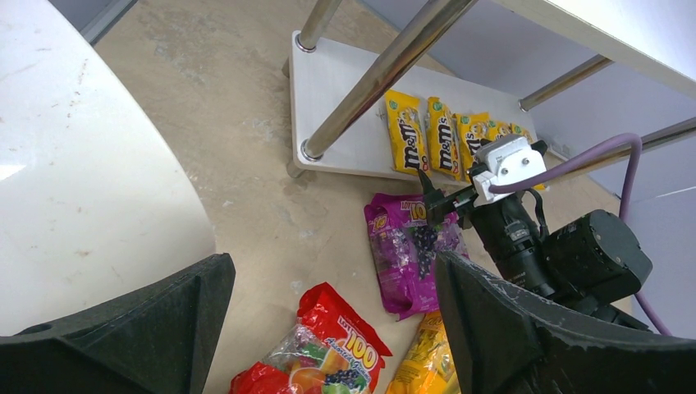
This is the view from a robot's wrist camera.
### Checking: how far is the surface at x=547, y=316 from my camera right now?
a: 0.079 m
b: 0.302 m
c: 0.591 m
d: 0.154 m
a

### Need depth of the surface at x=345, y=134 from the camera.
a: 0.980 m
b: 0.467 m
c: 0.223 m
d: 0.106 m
b

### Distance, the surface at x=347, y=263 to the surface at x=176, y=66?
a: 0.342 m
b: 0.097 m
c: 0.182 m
a

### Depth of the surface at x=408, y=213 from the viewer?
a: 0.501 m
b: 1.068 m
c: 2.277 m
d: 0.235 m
a

